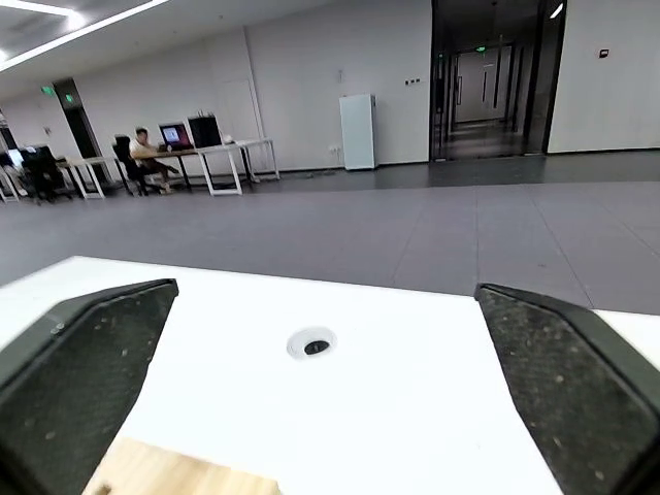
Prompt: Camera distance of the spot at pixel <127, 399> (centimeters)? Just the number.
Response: 7.3

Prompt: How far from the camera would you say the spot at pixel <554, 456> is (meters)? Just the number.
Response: 0.064

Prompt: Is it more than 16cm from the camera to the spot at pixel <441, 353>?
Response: Yep

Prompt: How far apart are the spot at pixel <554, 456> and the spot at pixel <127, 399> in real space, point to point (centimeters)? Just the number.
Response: 9.5

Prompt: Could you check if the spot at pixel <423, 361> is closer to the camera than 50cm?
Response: Yep

